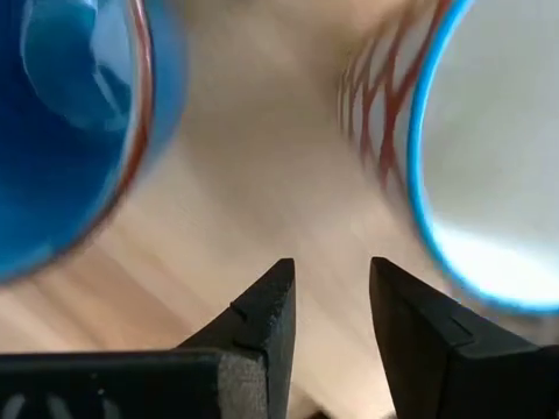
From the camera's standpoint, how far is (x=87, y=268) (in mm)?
233

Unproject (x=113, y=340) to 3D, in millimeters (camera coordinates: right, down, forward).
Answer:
(-108, 86, 251)

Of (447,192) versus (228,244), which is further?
(228,244)

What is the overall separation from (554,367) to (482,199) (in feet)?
0.154

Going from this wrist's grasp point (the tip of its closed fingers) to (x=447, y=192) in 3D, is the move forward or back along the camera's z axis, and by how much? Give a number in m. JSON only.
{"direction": "back", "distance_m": 0.031}

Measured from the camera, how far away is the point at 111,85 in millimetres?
158

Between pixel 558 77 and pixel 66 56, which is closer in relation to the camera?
pixel 558 77

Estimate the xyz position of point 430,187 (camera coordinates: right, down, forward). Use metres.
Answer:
(0.031, -0.004, 0.077)

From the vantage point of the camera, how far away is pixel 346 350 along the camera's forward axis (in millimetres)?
216

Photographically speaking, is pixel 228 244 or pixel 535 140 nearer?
pixel 535 140

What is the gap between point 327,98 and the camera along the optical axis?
170mm

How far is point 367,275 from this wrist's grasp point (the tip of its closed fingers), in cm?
9.9

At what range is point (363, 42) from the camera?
16.3 centimetres

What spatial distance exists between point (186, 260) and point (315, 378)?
0.105 meters

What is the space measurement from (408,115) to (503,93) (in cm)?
2.1

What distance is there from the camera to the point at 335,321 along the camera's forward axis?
0.686 ft

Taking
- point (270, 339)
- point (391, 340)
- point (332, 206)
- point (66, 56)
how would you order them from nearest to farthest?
point (270, 339)
point (391, 340)
point (66, 56)
point (332, 206)

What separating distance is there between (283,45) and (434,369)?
14.0cm

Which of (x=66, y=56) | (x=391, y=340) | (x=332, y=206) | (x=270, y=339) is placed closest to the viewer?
(x=270, y=339)

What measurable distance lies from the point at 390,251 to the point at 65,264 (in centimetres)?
19.0

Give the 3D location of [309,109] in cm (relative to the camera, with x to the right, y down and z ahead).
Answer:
(1.4, -4.5, 17.1)

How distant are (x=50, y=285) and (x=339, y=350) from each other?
178mm

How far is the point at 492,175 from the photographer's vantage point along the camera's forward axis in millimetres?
77

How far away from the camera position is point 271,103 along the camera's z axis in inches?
6.61

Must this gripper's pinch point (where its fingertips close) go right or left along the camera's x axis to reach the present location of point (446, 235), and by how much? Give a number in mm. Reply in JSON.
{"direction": "right", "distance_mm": 19}

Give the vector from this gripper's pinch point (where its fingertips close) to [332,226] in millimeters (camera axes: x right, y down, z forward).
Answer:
(10, -11, 82)

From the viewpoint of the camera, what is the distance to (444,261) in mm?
81
